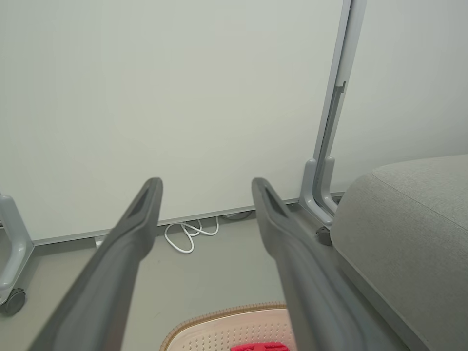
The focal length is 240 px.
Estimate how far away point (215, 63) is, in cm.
62.7
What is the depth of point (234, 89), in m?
0.670
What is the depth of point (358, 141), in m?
0.874
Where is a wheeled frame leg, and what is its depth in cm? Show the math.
Position in the image: (8, 298)
Edge pixels: (8, 315), (16, 206)
Apparent size = √((16 - 8)² + (315 - 206)²) = 109 px
True size ≈ 27.8 cm
Distance from the camera = focal length × true size / apparent size = 240 × 27.8 / 109 = 61.2 cm
